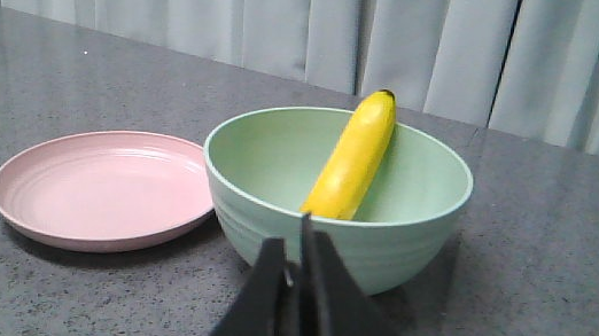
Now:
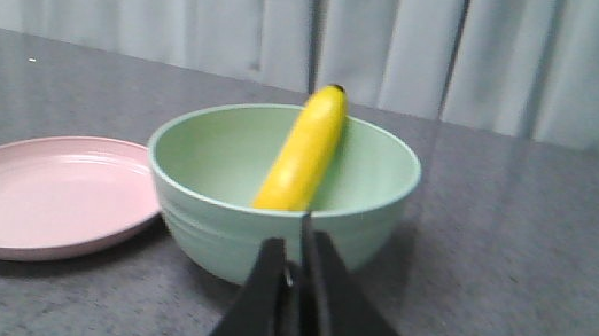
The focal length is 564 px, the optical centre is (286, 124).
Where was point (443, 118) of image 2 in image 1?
[491, 125]
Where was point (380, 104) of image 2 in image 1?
[425, 108]
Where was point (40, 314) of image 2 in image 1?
[101, 305]
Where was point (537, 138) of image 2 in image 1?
[590, 150]
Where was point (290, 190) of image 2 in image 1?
[339, 197]
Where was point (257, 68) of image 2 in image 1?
[302, 67]
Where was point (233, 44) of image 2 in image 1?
[280, 43]
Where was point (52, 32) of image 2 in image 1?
[103, 25]
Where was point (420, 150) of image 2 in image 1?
[469, 160]
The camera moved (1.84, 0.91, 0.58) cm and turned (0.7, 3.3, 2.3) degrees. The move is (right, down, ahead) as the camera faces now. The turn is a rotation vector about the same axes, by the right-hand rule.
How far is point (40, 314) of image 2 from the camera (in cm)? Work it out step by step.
In image 1: (101, 305)
Lens distortion: small
Without the rotation = (101, 305) rotated by (-0.7, -3.3, -2.3) degrees = (71, 325)
Shift in x = 71 - 40 = 31 px
Pixels from centre = 71 - 286 = -215 px
Depth = (focal length * move right - pixels from centre * move ahead) / shift = (564 * 1.84 - (-215) * 0.58) / 31 = (1037.76 - (-124.7)) / 31 = 1162.46 / 31 = 37.5 cm
